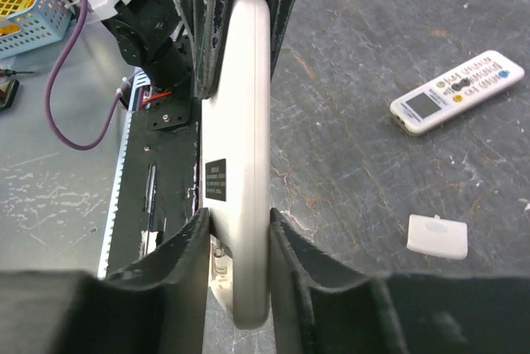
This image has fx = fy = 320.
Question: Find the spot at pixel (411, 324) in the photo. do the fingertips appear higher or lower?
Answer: higher

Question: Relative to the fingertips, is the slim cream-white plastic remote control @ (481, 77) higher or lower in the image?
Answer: higher

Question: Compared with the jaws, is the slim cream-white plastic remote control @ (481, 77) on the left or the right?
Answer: right

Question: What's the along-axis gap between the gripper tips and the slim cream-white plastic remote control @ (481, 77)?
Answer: approximately 0.216 metres

